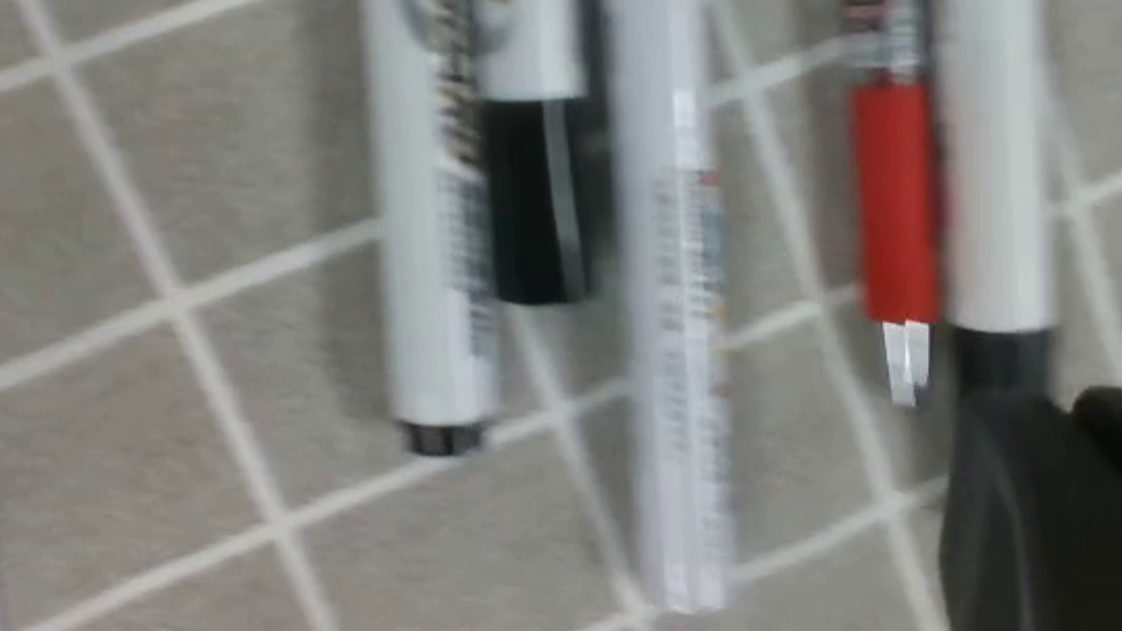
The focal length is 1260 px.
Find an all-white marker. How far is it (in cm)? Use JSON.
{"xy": [673, 290], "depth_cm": 19.5}
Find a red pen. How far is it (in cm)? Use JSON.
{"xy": [885, 82], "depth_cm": 19.9}
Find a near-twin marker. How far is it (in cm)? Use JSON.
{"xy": [538, 19], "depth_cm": 18.4}
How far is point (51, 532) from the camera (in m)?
0.198
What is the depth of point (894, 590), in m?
0.223
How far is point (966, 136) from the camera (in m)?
0.197
